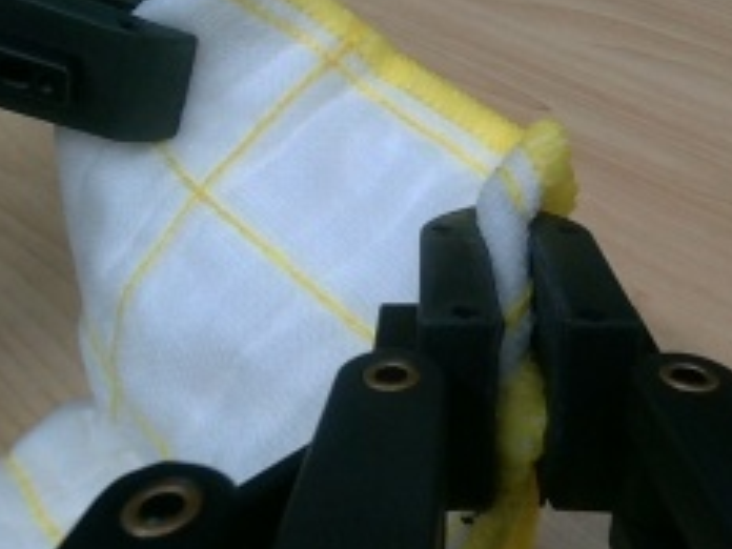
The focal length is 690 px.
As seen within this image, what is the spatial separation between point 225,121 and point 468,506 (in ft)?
0.251

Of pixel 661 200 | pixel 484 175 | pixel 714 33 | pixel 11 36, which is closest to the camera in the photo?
pixel 484 175

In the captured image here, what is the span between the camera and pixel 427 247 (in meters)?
0.090

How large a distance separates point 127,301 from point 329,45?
0.064 meters

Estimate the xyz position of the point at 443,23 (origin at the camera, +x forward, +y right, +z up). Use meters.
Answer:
(0.307, 0.036, 0.115)

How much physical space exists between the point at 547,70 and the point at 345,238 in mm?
202

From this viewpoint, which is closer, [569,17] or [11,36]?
[11,36]

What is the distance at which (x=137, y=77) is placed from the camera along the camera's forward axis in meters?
0.113

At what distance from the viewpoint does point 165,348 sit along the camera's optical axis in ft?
0.401

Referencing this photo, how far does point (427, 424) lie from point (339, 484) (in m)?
0.011

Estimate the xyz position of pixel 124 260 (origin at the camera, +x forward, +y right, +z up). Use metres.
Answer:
(0.132, -0.044, 0.003)

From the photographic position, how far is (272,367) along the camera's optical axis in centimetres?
10.4

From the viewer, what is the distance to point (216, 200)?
0.119 m

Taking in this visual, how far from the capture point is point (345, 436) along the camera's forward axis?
0.063 metres

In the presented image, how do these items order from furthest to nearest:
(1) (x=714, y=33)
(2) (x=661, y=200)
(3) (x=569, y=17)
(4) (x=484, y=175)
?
(3) (x=569, y=17) > (1) (x=714, y=33) > (2) (x=661, y=200) > (4) (x=484, y=175)

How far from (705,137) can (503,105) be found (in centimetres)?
7.7

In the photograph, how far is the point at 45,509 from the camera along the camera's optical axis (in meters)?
0.180

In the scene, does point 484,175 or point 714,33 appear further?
point 714,33

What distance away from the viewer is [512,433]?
3.24 inches

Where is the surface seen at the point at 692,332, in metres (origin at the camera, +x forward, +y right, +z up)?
(0.193, 0.096, -0.017)

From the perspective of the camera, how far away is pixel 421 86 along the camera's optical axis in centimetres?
11.6

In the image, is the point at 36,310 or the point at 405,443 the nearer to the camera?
the point at 405,443
